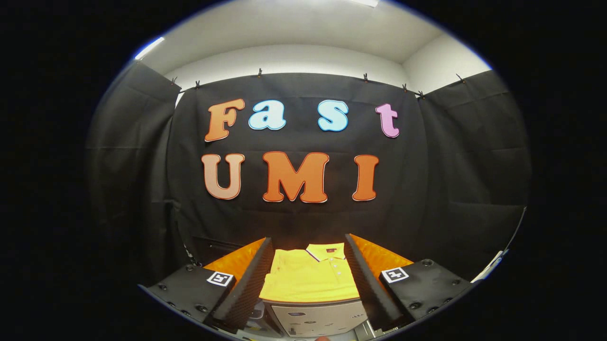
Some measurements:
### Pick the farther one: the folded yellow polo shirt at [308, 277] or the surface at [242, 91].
The surface at [242, 91]

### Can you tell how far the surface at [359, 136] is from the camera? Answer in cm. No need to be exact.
92 cm

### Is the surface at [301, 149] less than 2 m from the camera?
Yes

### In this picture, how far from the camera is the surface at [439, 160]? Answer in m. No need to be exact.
0.87 m

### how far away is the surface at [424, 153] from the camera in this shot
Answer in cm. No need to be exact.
95 cm

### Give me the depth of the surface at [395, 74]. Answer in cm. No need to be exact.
106 cm

